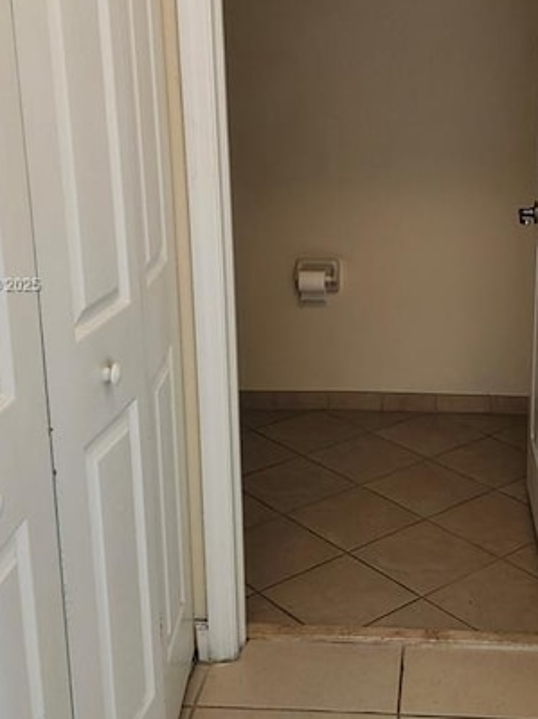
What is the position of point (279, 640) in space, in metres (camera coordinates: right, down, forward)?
(0.03, 0.71, 2.67)

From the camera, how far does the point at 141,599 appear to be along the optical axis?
2067 mm

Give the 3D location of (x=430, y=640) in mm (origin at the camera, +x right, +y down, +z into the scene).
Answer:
(414, 708, 2620)

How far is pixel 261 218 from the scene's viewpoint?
3904 millimetres

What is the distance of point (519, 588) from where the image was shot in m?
2.83

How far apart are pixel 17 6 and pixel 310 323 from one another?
265 centimetres

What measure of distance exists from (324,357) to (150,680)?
207 centimetres

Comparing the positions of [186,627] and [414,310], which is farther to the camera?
[414,310]

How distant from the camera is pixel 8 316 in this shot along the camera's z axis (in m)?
1.45

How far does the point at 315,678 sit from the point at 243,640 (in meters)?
0.23

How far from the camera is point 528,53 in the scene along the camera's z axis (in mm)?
3525

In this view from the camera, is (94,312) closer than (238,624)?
Yes

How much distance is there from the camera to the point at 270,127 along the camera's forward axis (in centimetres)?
379

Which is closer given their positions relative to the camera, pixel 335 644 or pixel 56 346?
pixel 56 346

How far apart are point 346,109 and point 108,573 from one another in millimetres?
2317

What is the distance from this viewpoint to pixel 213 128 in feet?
7.26

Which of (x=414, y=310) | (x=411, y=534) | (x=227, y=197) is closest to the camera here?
(x=227, y=197)

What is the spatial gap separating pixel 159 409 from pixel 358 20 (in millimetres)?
2025

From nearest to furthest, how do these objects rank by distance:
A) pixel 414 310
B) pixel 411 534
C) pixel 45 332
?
1. pixel 45 332
2. pixel 411 534
3. pixel 414 310

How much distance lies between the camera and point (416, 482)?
11.4 ft

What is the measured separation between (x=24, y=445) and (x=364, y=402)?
8.73ft

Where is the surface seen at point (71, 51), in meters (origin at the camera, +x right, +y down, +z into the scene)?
(-0.31, -0.48, 1.61)

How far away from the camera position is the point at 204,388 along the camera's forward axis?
2387 mm
